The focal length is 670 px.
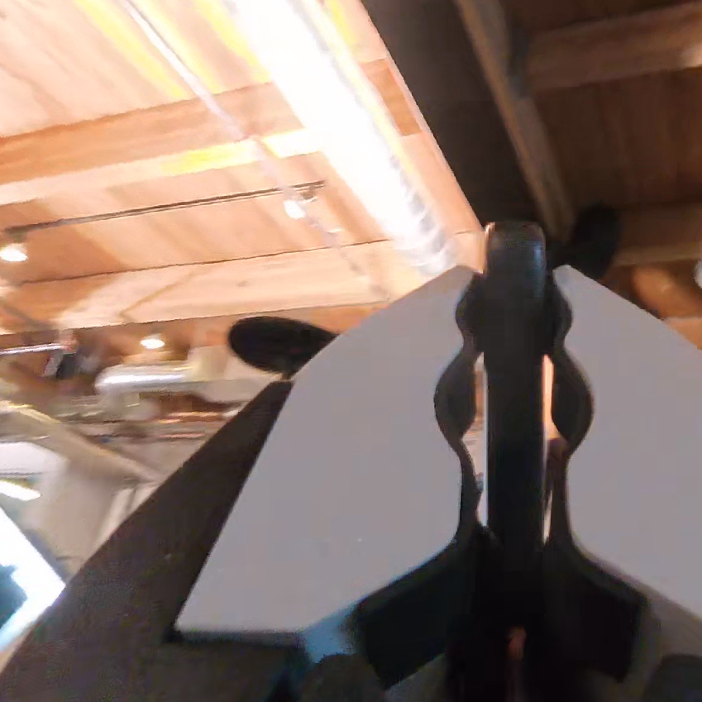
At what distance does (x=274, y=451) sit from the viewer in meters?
0.089

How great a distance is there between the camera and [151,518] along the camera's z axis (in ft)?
0.273

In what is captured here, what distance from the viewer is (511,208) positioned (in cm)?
246.7

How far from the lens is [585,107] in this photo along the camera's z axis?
287.8cm

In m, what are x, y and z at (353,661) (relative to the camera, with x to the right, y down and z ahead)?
(0.001, 0.028, 0.064)

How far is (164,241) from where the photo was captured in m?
4.765

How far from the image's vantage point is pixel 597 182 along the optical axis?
327.6 centimetres

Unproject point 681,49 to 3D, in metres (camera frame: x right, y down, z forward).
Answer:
(1.224, -1.127, 2.185)

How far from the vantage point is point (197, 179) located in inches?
160.78

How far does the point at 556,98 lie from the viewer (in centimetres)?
288.5

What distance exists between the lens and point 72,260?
17.335 ft
